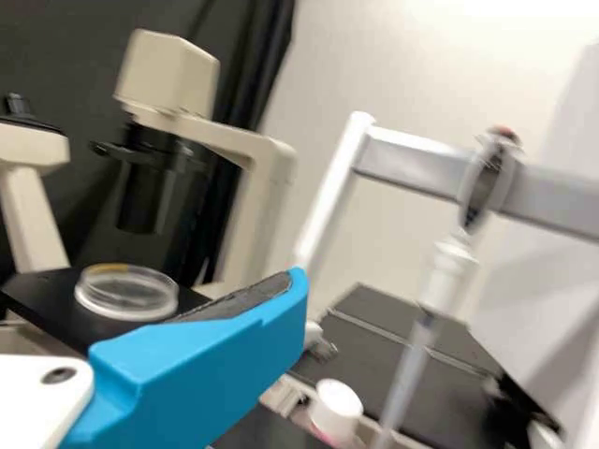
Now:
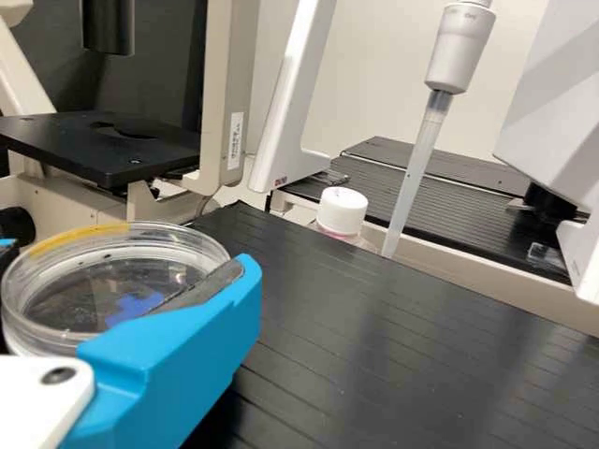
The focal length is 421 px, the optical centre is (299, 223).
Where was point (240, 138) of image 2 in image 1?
hidden
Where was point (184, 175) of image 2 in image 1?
hidden
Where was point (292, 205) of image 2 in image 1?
[285, 386]
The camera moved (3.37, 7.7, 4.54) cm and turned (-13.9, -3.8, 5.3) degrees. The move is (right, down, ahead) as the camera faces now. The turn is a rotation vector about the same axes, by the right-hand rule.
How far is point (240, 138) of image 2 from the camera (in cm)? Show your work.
Same point in image 1: hidden, so can't triangulate
Estimated depth: about 38.6 cm
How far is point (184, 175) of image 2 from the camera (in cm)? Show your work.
Same point in image 1: hidden, so can't triangulate
Estimated depth: about 37.3 cm
